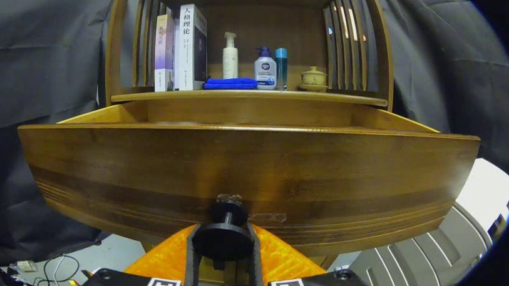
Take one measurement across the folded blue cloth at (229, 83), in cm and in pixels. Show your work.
Actual size: about 13.6 cm
Endpoints: (204, 83), (258, 83)
Size in pixels = 258 - 204 = 54 px
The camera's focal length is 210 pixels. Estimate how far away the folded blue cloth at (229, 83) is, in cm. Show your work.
Distance from the camera = focal length * actual size / size in pixels = 210 * 13.6 / 54 = 52.9 cm
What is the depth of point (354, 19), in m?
0.33
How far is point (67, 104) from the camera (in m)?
0.67
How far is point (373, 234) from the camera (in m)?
0.15
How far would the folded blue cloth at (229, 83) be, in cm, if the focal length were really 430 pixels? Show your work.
Distance from the camera = focal length * actual size / size in pixels = 430 * 13.6 / 54 = 108.3 cm
